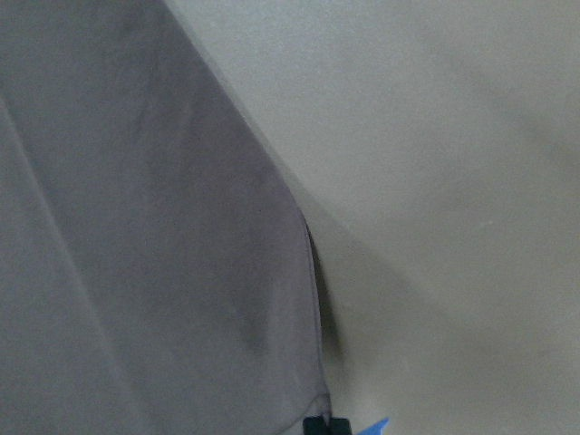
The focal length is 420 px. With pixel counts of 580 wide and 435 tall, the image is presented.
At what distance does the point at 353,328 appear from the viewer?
0.662 ft

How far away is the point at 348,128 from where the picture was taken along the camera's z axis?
20.4 cm

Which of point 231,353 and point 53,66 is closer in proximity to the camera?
point 231,353

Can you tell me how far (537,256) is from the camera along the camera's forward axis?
7.25 inches

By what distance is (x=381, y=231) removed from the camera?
200 millimetres

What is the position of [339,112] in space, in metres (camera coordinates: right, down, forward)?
(0.024, -0.051, 0.205)

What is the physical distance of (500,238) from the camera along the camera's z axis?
0.616 feet

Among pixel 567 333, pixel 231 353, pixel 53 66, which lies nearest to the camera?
pixel 567 333

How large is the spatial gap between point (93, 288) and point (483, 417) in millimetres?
209

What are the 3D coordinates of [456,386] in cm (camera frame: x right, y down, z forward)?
(7.5, 7.8, 19.1)

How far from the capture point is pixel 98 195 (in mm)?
236

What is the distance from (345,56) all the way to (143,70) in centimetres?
11.0

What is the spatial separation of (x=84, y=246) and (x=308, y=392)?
0.147 m

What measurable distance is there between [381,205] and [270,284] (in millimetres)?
67

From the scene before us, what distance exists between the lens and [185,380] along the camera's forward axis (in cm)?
22.2

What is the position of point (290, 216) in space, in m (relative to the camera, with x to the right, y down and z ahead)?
(0.000, 0.000, 0.210)

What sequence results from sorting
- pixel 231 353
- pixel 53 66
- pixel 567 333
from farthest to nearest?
pixel 53 66, pixel 231 353, pixel 567 333

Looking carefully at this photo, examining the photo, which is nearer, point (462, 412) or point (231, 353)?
point (462, 412)

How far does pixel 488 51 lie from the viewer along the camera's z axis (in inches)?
7.49

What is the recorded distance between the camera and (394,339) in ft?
0.648

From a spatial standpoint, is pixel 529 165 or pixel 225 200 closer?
pixel 529 165

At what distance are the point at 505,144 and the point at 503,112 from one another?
0.014 m

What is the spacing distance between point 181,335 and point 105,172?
100mm
